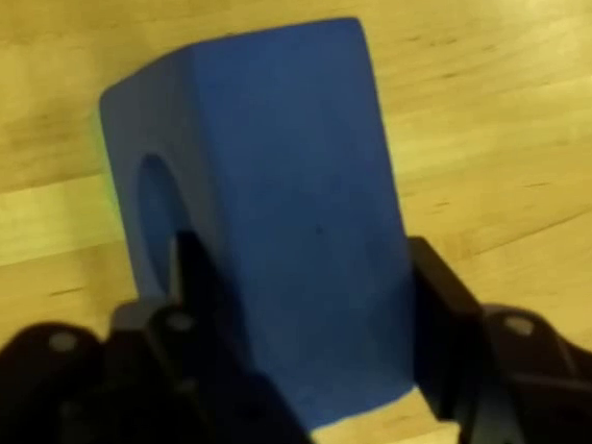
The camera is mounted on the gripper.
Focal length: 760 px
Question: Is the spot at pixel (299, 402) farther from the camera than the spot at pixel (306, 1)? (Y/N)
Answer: N

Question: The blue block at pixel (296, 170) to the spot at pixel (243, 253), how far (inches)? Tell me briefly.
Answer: Around 0.7 inches, point to point.

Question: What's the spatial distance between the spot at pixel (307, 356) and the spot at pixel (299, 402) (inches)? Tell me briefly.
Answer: Looks like 0.3 inches.

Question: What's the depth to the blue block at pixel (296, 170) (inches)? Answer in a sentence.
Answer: The depth is 5.7 inches.

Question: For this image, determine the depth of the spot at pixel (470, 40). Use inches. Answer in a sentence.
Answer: It's about 12.9 inches away.

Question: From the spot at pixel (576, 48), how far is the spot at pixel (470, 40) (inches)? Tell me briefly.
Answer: Roughly 1.9 inches in a straight line.

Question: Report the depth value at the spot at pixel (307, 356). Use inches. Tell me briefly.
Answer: Around 5.8 inches.

